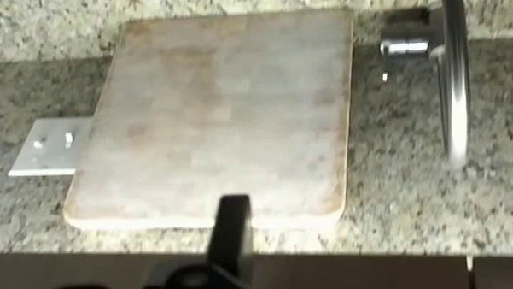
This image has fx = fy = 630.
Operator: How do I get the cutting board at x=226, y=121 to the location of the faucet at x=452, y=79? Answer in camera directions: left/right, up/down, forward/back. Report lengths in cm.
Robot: 26.7 to the right / 3.1 up / 24.2 back
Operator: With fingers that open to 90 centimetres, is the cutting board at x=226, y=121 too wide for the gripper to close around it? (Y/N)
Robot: N
